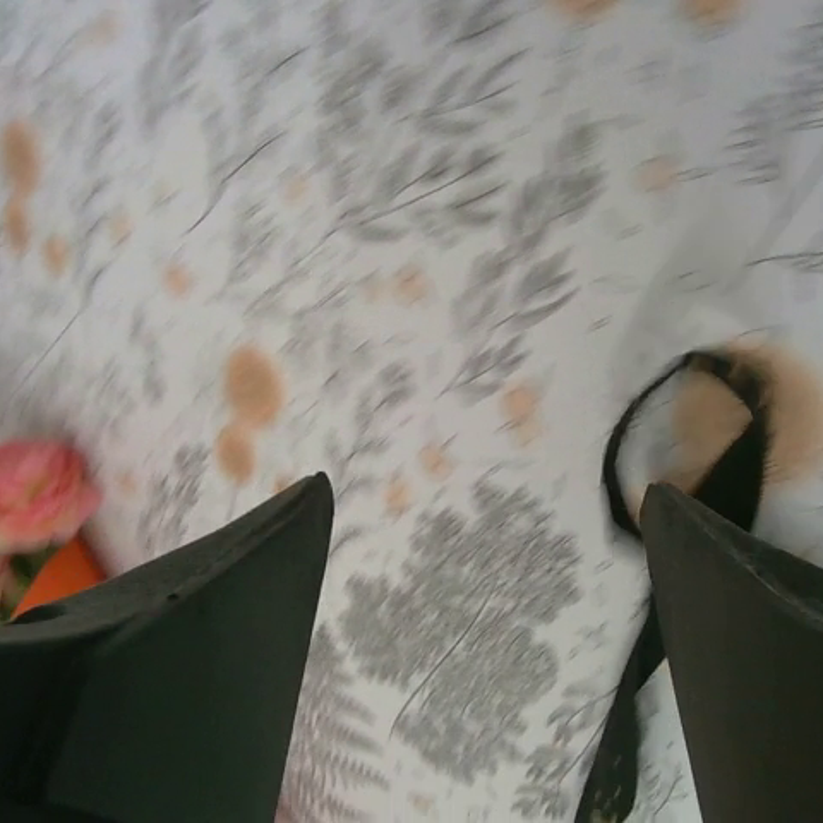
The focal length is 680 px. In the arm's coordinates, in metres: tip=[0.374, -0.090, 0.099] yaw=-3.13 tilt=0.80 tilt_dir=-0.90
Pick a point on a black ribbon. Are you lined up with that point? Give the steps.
Black ribbon: pixel (727, 489)
Spot straight below the gripper: (633, 407)
Gap right in the picture ≈ 0.032 m
Gap up in the picture ≈ -0.022 m
Picture right, in the arm's axes = (cos(yaw), sin(yaw)) = (cos(-3.13), sin(-3.13)) = (-1.000, -0.012)
Picture up, in the arm's axes = (-sin(yaw), cos(yaw)) = (0.012, -1.000)
Move = gap right × picture right + gap up × picture up = 0.032 × (-1.000, -0.012) + (-0.022) × (0.012, -1.000) = (-0.032, 0.022) m
Target = tip + move = (0.374, -0.090) + (-0.032, 0.022) = (0.342, -0.068) m
Length of the move = √((-0.032)² + 0.022²) = 0.039 m
Lined up (within 0.02 m)? 0.039 ≥ 0.02, so no
